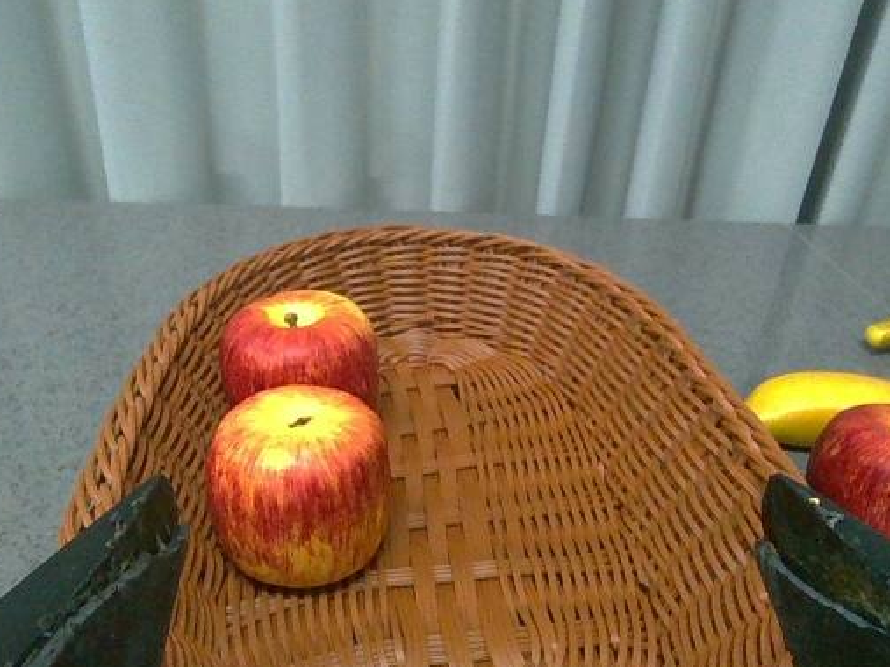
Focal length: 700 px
(1) If I'm the end effector, what's the offset to the shallow woven wicker basket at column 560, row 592 from my fingertips? Report lengths in cm.
Solution: 5.3 cm to the right, then 14.3 cm down, then 10.1 cm forward
(2) The gripper needs to line up with the red apple at column 295, row 336; what side-to-side move does that take? Report lengths in cm.
Solution: 5.1 cm to the left
(3) Operator check: the banana at column 799, row 402 left or right of TCP?
Solution: right
(4) With 10 cm more along my pointing direction, would I still be short of the banana at column 799, row 402?
Solution: yes
(5) How far away along the pointing direction is the red apple at column 295, row 336 from the gripper fingertips? Report lengths in cm.
Solution: 18.1 cm
